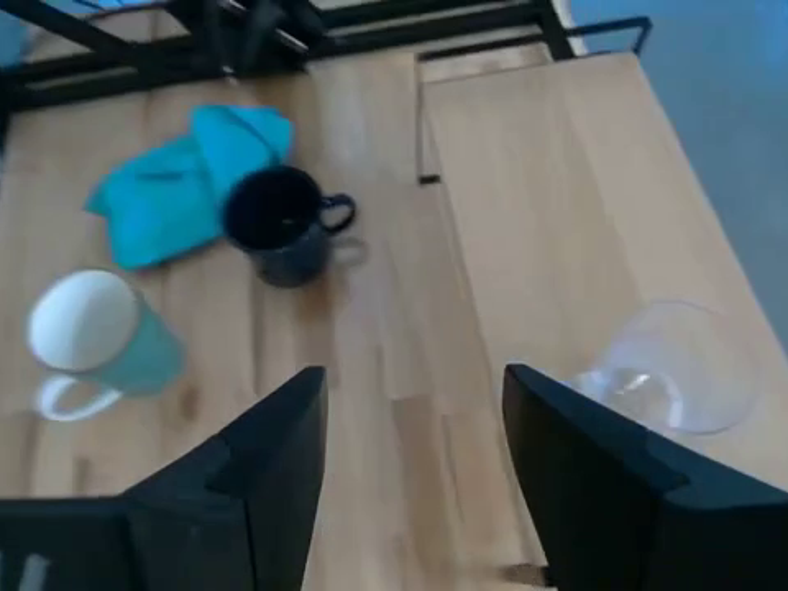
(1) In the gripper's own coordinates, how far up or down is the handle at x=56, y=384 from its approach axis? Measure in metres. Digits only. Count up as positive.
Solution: -0.171
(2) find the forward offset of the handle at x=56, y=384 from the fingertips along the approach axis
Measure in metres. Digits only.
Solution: 0.295
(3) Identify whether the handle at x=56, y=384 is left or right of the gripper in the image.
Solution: left
